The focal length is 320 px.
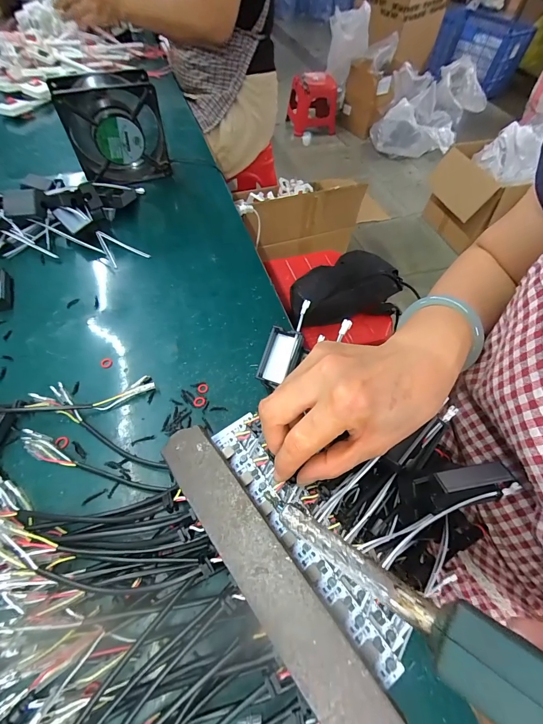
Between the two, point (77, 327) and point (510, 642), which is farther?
point (77, 327)

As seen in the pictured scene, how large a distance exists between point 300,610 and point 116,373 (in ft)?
0.82

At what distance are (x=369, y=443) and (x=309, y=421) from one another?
0.04 metres

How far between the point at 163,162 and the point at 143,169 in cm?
3.2

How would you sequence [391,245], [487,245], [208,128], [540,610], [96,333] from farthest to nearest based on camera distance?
1. [391,245]
2. [208,128]
3. [96,333]
4. [487,245]
5. [540,610]

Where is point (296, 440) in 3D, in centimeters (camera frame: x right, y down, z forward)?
(1.5, 4.7, 19.1)

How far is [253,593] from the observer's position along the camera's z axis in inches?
7.36

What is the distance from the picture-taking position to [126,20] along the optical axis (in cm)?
80.0

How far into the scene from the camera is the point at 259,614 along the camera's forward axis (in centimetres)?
18.2

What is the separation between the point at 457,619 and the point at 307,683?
10.3 centimetres

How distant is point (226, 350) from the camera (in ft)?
1.09

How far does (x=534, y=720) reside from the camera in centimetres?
9.7

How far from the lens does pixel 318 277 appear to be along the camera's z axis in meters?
0.62

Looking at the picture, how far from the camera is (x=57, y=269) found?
1.259ft

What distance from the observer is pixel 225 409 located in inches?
11.70

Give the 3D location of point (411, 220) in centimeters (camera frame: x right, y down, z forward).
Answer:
(70.5, -71.6, 160.6)

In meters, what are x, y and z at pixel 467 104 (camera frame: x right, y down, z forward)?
(1.230, -1.613, 1.994)

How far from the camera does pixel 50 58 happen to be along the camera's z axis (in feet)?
2.16

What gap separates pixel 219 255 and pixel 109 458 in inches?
10.62

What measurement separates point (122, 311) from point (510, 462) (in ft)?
1.28

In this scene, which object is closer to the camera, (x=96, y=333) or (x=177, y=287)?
(x=96, y=333)

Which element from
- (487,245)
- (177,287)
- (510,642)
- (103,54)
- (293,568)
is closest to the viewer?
(510,642)
